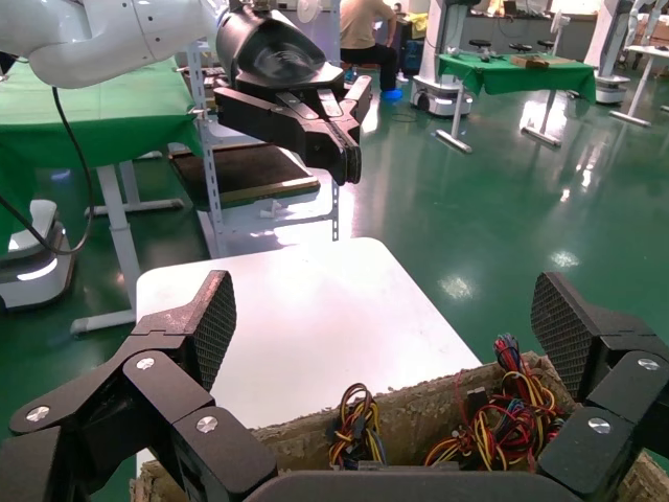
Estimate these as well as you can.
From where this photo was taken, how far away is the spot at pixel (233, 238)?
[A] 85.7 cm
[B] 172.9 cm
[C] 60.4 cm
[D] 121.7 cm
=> B
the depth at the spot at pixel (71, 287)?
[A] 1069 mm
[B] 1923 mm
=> B
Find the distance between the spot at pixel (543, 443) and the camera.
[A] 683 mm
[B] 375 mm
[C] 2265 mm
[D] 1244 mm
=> B
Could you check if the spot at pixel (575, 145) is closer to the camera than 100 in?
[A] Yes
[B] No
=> B
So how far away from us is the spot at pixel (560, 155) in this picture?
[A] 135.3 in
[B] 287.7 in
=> A
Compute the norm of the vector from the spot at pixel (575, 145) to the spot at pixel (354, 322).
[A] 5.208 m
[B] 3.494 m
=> B
